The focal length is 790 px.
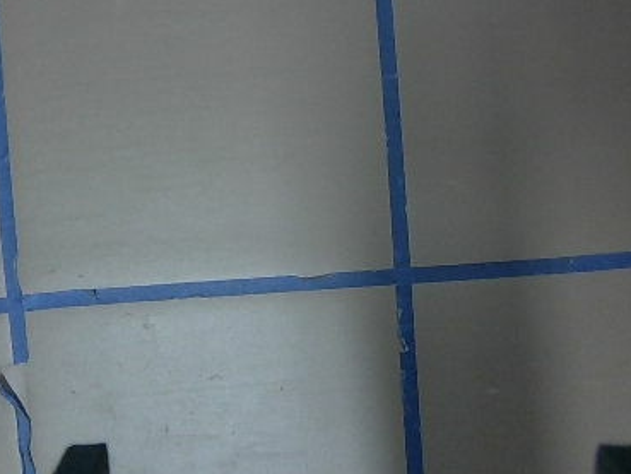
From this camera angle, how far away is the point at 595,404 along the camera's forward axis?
498 mm

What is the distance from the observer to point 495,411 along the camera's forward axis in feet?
1.634

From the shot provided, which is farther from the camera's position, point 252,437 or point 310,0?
point 252,437

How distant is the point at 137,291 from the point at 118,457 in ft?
0.344

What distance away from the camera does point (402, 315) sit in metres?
0.491

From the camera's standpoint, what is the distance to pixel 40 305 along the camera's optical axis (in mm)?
490

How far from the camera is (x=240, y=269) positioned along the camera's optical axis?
1.600ft

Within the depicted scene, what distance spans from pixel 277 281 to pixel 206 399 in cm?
8.6

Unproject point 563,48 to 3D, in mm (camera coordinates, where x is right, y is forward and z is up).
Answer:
(148, 474, 113)

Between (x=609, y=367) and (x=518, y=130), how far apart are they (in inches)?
6.05

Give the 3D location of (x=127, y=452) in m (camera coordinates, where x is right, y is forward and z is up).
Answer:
(-0.117, 0.500, -0.134)

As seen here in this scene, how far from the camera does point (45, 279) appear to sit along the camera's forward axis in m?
0.488

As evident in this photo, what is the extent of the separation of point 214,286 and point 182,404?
0.076 meters

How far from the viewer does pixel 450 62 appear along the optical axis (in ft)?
1.555

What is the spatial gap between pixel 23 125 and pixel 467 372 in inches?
12.25

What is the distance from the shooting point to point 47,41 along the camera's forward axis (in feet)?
1.546

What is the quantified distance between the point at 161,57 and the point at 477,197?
0.688 ft

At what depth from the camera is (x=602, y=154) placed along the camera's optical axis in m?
0.481

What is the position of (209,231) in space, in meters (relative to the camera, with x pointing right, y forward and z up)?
(-0.065, 0.485, 0.003)
